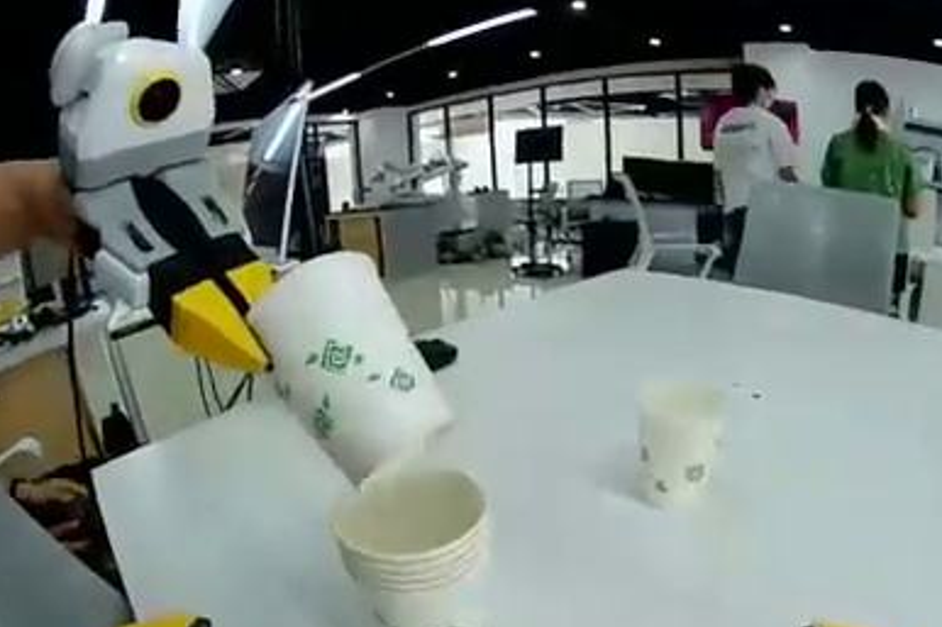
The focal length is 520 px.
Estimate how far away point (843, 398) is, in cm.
52.5
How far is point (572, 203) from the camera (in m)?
4.787
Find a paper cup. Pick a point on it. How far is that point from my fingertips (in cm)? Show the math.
Where the fingertips would meet: pixel (542, 598), depth ≈ 12.8 cm
Paper cup: pixel (355, 379), depth ≈ 19.3 cm
Forward = object depth − fingertip depth = 19.3 − 12.8 = 6.5 cm
Right of the fingertips ≈ -6.7 cm
Down from the fingertips ≈ -5.8 cm
Straight-line distance = √(forward² + right² + down²) = √(6.5² + (-6.7)² + (-5.8)²) = 11.0 cm
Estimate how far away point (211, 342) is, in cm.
18.7
